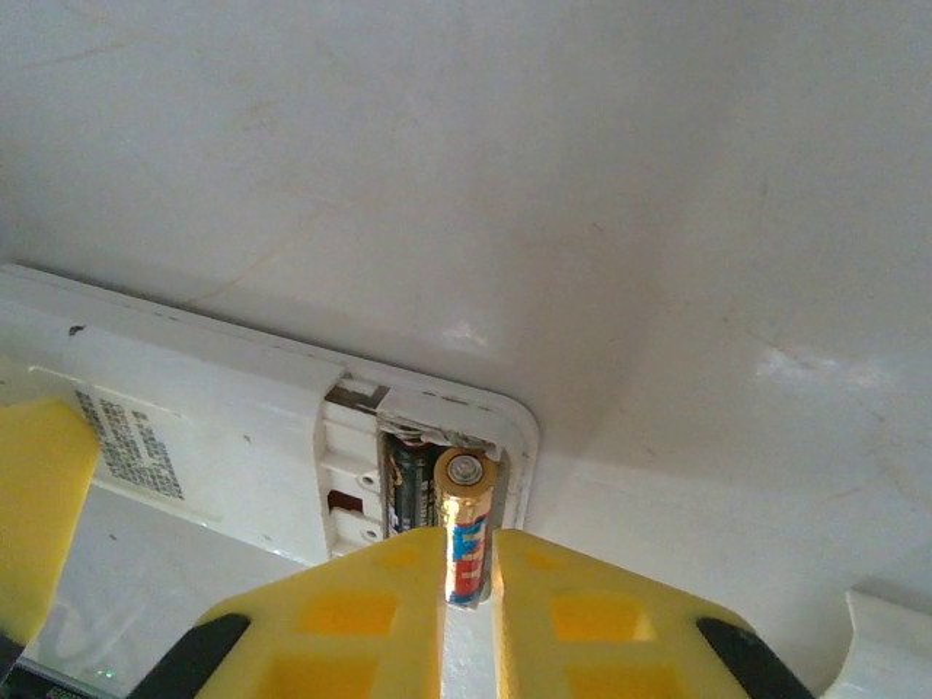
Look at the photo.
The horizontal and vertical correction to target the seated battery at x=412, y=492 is 1.1 cm left and 0.3 cm up.
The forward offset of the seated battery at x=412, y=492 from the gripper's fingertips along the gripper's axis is 1.2 cm.
